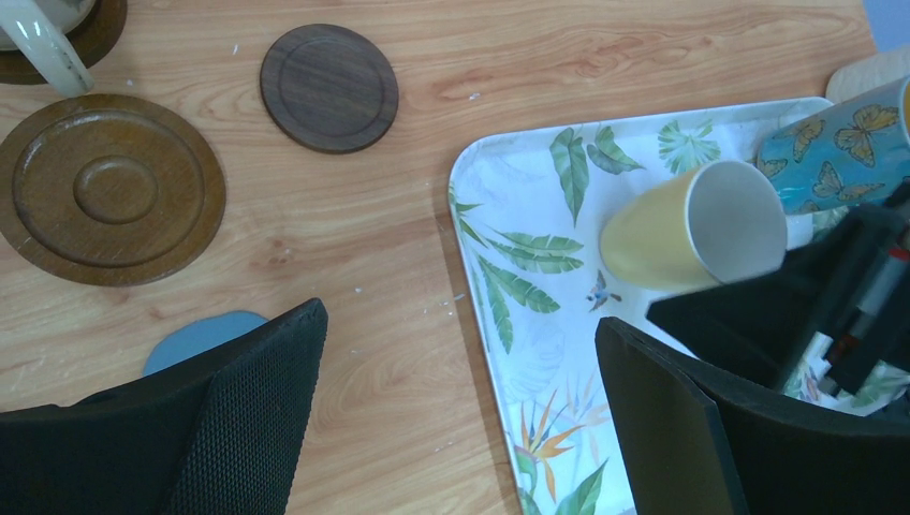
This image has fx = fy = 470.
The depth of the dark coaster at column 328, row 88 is 30.8 cm.
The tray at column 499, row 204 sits 34.2 cm from the camera.
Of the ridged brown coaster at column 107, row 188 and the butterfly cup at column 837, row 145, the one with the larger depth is the butterfly cup.
